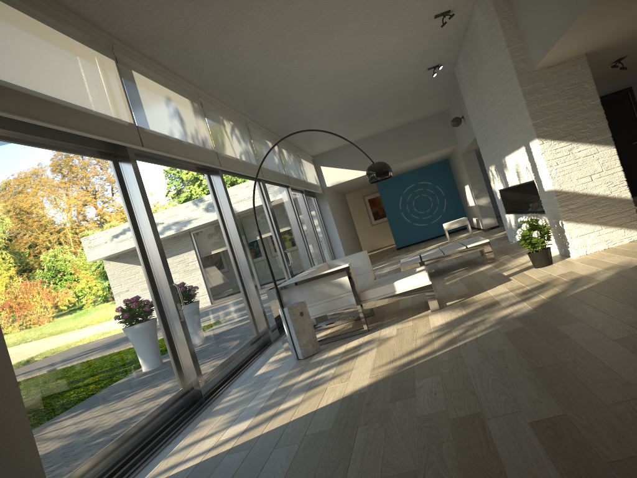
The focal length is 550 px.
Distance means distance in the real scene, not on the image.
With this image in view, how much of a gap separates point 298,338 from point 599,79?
597 cm

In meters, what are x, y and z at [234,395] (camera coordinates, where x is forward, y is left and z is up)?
(4.28, 0.65, -1.27)

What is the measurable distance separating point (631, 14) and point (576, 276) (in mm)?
2206

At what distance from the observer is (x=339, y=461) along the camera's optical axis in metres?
2.40

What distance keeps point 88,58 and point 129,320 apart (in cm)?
193

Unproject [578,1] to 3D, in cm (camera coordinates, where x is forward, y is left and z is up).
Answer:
(402, -190, 168)

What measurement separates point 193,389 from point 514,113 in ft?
14.8

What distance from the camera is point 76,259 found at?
3.57 meters

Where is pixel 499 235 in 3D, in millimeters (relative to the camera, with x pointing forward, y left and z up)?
(10940, -3596, -73)

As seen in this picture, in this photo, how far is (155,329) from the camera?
4.26m

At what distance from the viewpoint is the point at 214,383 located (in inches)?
184

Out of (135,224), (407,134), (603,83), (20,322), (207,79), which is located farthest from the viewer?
(407,134)

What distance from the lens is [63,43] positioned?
148 inches

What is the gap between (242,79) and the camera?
257 inches

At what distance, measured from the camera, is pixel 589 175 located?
18.4 feet

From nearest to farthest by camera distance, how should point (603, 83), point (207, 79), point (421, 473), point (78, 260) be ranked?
point (421, 473) < point (78, 260) < point (207, 79) < point (603, 83)

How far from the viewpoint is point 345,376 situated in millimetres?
3793

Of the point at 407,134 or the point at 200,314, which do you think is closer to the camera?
the point at 200,314

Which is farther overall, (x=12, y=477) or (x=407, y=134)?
(x=407, y=134)

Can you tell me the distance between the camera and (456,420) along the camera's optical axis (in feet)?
8.02

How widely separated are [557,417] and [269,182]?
694 centimetres

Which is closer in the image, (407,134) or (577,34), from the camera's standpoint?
(577,34)

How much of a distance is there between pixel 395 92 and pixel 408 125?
12.7 ft
